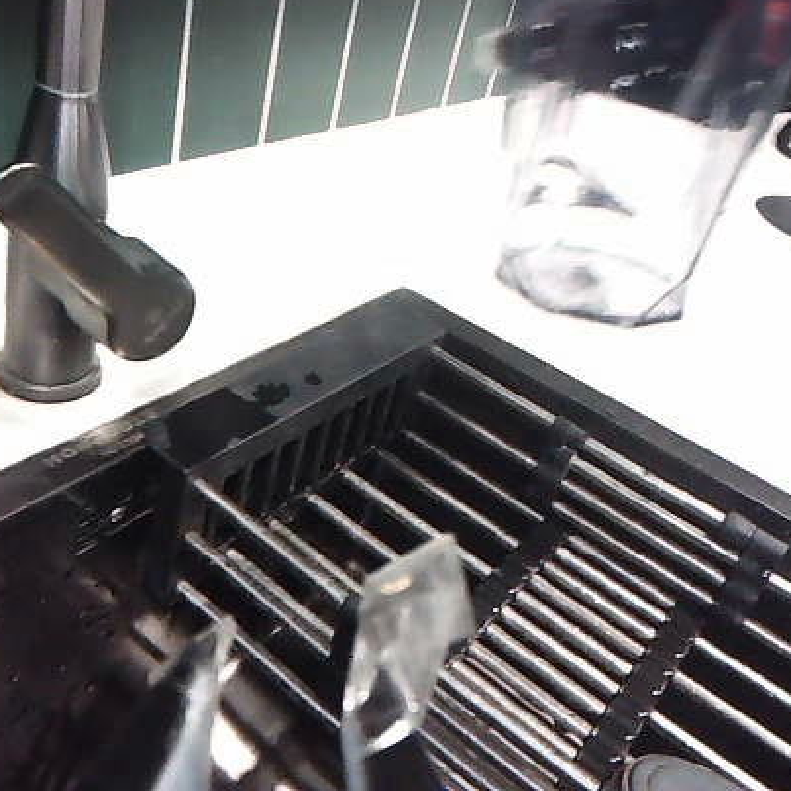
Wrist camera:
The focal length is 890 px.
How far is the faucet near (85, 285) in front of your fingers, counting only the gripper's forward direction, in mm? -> 221
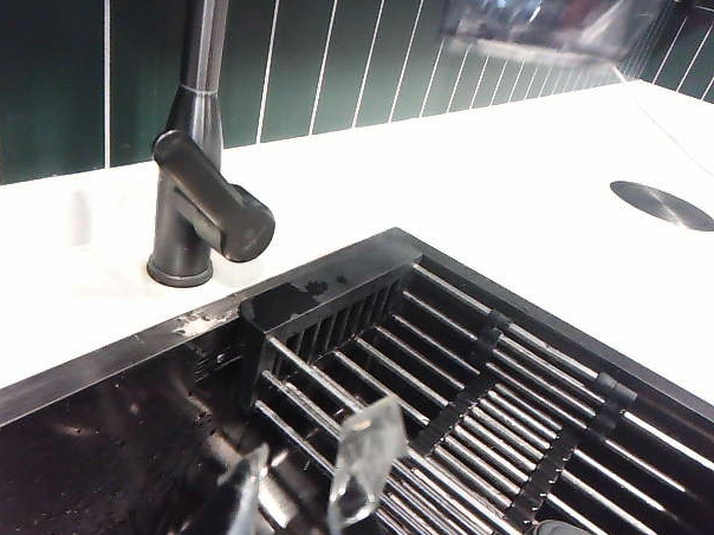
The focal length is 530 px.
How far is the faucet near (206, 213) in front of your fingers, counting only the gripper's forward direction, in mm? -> 217
